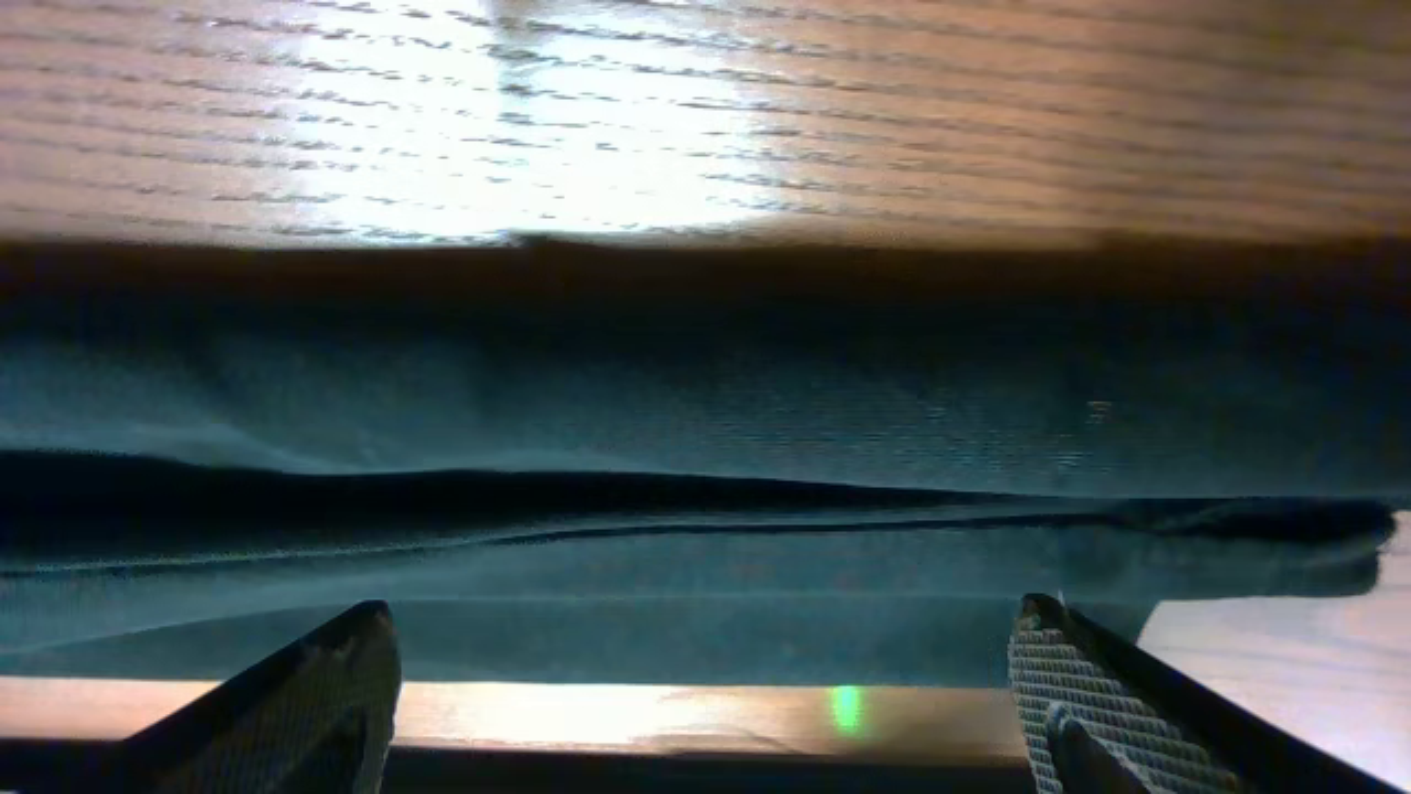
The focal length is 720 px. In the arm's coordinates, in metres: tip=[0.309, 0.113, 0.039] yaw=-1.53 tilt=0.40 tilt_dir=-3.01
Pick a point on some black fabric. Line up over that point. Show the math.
Black fabric: at (706, 442)
Going straight down, the gripper lands at: (692, 458)
Error right in the picture ≈ 0.002 m
Error up in the picture ≈ 0.004 m
Picture right, in the arm's axes = (cos(yaw), sin(yaw)) = (cos(-1.53), sin(-1.53)) = (0.041, -0.999)
Picture up, in the arm's axes = (-sin(yaw), cos(yaw)) = (0.999, 0.041)
Move = error right · picture right + error up · picture up = 0.002 · (0.041, -0.999) + 0.004 · (0.999, 0.041) = (0.004, -0.002) m
Goal = tip + move = (0.309, 0.113) + (0.004, -0.002) = (0.313, 0.111) m
Distance to move = √(0.004² + (-0.002)²) = 0.004 m
Already lined up (within 0.02 m)? 0.004 < 0.02, so yes
